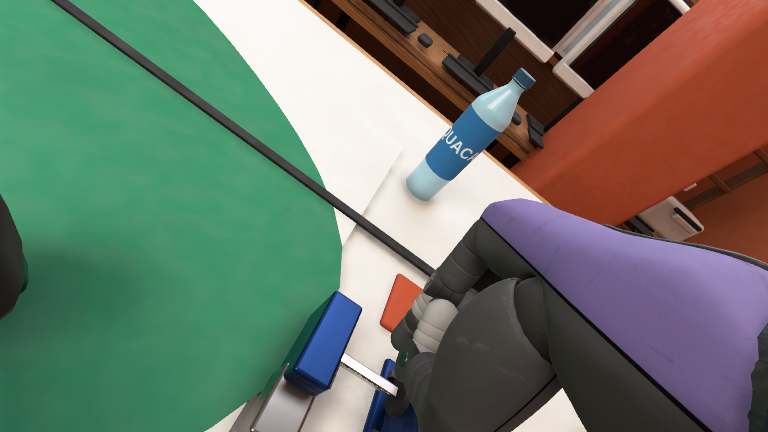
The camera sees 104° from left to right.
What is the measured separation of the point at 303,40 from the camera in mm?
810

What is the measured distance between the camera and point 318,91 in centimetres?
68.1

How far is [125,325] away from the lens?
0.874ft

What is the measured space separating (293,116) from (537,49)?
182.0cm

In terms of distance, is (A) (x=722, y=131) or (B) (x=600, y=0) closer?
(A) (x=722, y=131)

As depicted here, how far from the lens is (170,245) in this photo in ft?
1.065

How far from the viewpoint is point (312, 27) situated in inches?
35.15

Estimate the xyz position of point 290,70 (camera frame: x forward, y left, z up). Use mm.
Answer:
(668, 206, 321)

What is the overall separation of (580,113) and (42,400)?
6.535ft

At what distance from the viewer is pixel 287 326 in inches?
13.46

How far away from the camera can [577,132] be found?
58.81 inches

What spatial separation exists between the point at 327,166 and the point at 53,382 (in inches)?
16.14

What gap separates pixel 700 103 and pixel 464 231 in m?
1.220

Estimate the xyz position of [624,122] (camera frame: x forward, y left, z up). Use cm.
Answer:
(126.6, -100.6, 39.1)

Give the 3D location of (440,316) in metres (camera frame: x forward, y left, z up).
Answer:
(0.126, -0.024, -0.042)

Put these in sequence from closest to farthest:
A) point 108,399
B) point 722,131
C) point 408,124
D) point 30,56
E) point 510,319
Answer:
point 510,319 → point 108,399 → point 30,56 → point 408,124 → point 722,131

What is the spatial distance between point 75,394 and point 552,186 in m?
1.688

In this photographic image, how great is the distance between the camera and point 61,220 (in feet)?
0.936

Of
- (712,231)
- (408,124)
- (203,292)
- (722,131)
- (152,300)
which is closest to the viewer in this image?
(152,300)

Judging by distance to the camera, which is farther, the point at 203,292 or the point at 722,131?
the point at 722,131

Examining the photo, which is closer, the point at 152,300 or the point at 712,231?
the point at 152,300

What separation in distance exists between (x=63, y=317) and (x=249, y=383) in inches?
6.32

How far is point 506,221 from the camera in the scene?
0.340 ft
